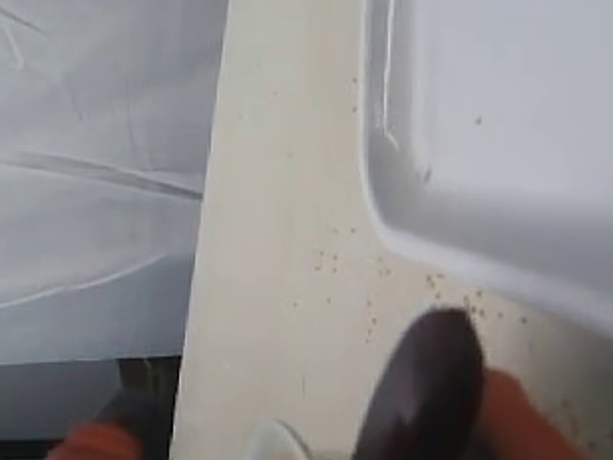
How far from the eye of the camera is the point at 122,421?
0.107m

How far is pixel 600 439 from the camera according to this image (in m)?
0.179

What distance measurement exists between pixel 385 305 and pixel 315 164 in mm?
86

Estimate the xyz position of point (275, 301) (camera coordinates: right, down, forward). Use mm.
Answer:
(-13, 31, 421)

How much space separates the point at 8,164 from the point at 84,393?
0.434 m

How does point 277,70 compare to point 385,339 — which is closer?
point 385,339

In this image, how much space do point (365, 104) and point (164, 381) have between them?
27.26 inches

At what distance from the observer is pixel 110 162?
0.742 metres

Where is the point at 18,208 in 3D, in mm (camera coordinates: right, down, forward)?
(-222, -17, 757)

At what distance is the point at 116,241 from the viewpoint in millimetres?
793

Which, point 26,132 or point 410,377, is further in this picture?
point 26,132

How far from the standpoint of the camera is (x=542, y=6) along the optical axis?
19.1 cm

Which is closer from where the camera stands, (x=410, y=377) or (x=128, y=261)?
(x=410, y=377)

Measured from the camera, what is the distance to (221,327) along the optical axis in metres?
0.552

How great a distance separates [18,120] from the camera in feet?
2.312

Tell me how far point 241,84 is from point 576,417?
0.324m

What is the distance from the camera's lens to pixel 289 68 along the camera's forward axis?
38.9 centimetres

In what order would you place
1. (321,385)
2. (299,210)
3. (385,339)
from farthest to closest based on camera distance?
(299,210), (321,385), (385,339)

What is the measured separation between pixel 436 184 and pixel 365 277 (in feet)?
0.232

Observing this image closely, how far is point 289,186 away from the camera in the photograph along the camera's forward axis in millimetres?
393

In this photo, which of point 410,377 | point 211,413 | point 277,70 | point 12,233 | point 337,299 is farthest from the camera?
point 12,233

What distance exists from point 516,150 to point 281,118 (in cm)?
21.2

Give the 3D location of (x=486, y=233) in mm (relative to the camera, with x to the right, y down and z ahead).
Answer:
(38, 1, 209)
